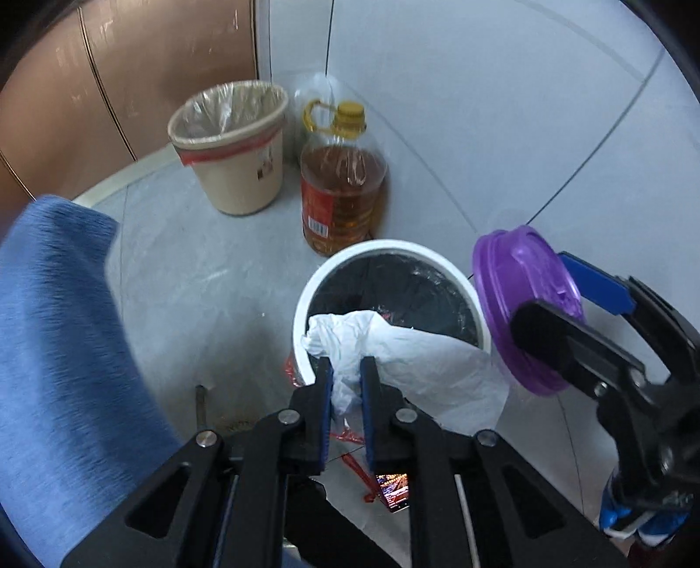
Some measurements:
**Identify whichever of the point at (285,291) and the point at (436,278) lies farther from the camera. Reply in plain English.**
Probably the point at (285,291).

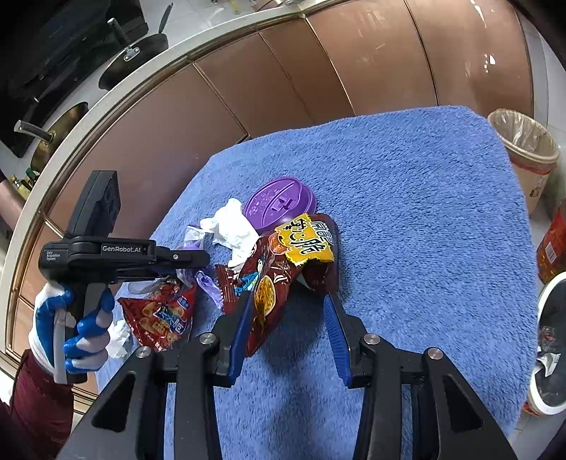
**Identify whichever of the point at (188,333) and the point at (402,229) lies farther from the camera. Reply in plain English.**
Probably the point at (188,333).

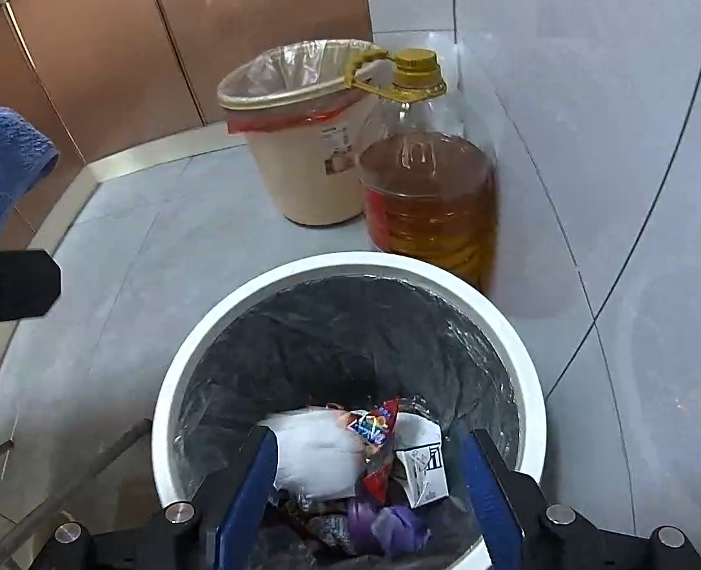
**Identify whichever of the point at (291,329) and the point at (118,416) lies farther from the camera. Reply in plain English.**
Probably the point at (118,416).

